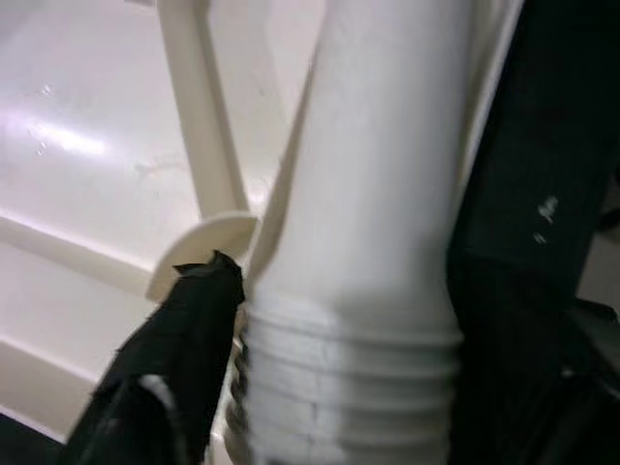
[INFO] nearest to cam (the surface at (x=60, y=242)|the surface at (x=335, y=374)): The surface at (x=335, y=374)
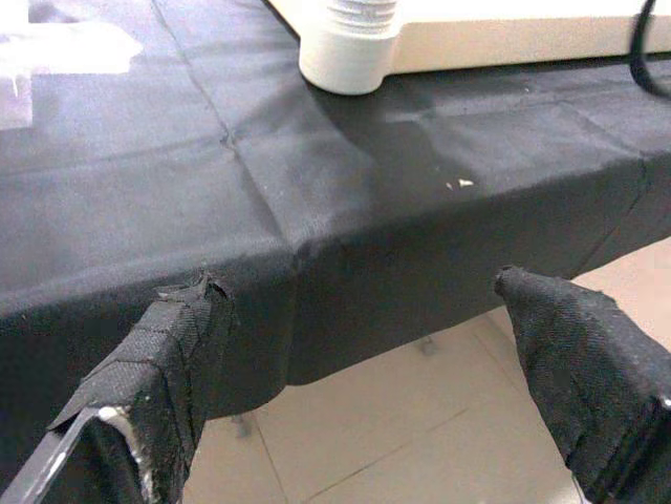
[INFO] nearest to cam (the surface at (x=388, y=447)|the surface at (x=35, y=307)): The surface at (x=35, y=307)
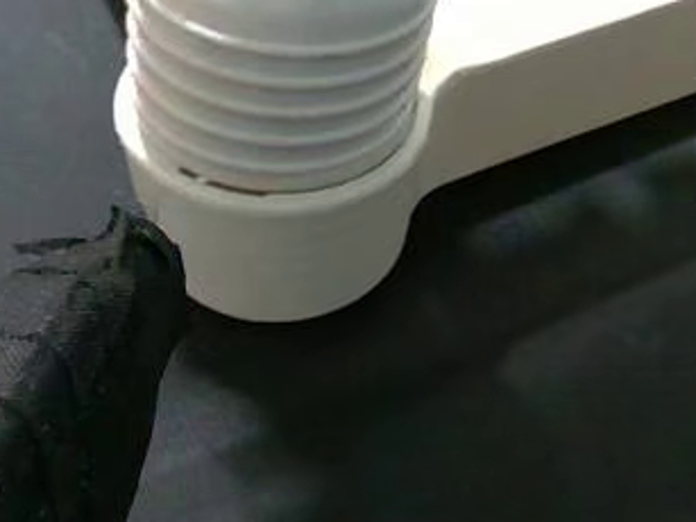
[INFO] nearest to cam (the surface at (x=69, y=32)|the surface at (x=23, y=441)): The surface at (x=23, y=441)
